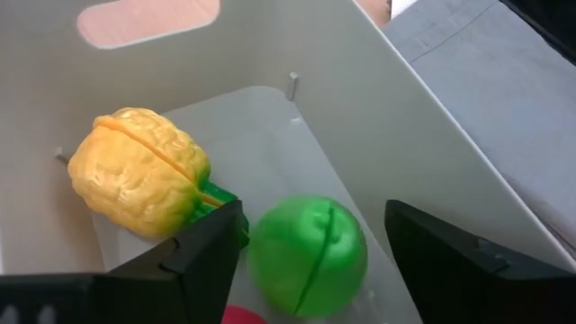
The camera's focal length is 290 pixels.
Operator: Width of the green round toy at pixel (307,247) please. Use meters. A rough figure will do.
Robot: Roughly 0.04 meters.
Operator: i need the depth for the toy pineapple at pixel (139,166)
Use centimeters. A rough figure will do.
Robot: Roughly 11 centimeters.
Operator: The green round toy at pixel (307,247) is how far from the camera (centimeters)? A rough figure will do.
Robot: Roughly 9 centimeters.
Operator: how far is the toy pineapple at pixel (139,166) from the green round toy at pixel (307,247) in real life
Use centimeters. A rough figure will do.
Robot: Roughly 7 centimeters.
